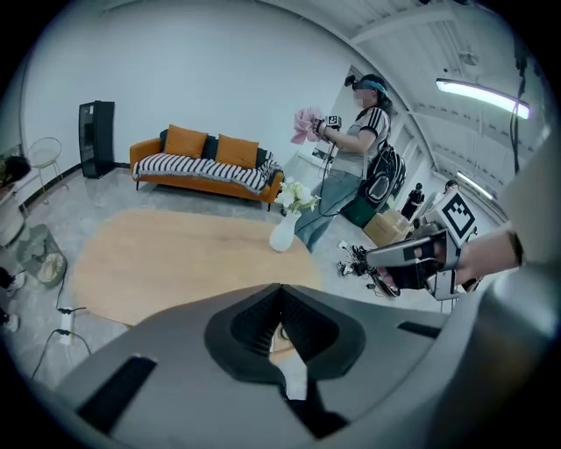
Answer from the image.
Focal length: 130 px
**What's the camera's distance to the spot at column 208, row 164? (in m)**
1.347 m.

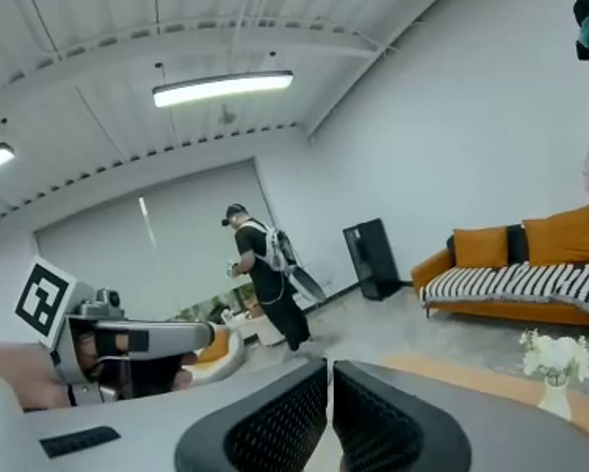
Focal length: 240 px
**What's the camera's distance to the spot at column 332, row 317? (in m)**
3.090 m.

